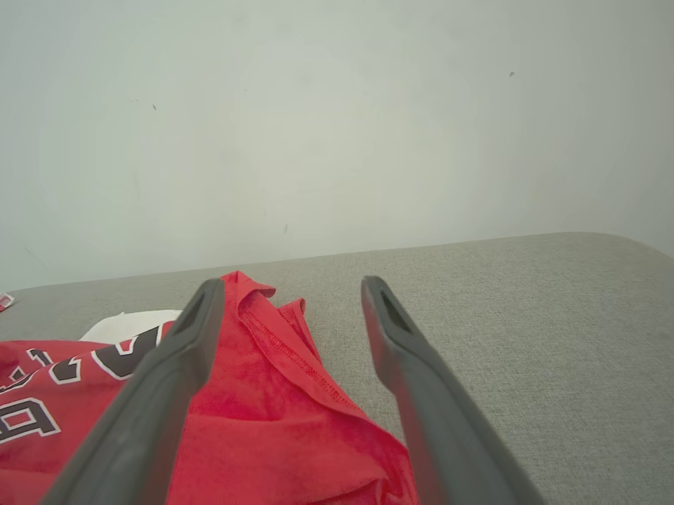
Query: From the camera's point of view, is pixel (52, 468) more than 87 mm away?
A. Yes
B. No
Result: A.
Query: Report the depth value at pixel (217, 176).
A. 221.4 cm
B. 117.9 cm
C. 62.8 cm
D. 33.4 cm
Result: C.
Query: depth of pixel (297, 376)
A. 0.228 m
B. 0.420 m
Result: A.
